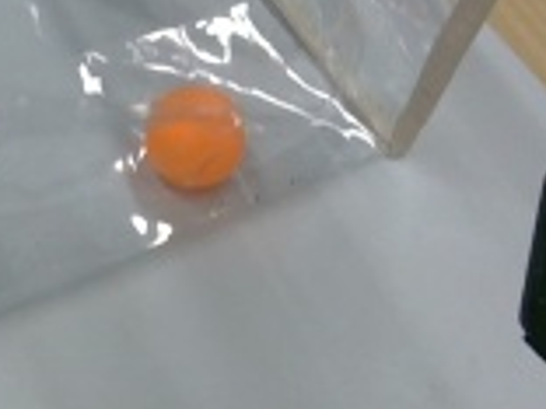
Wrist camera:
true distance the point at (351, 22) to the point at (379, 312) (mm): 148
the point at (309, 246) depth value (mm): 314
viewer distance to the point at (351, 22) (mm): 378
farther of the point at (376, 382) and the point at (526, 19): point at (526, 19)
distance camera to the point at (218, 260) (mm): 299
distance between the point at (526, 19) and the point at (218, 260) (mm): 243
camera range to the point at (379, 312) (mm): 307
